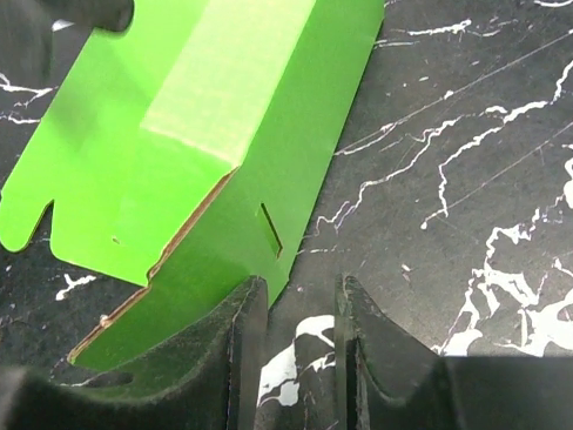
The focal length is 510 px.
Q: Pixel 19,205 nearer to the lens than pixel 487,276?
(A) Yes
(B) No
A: (B) No
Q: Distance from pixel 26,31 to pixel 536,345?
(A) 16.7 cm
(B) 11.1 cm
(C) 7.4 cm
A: (A) 16.7 cm
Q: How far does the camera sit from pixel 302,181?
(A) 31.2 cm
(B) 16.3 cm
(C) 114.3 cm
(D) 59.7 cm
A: (B) 16.3 cm
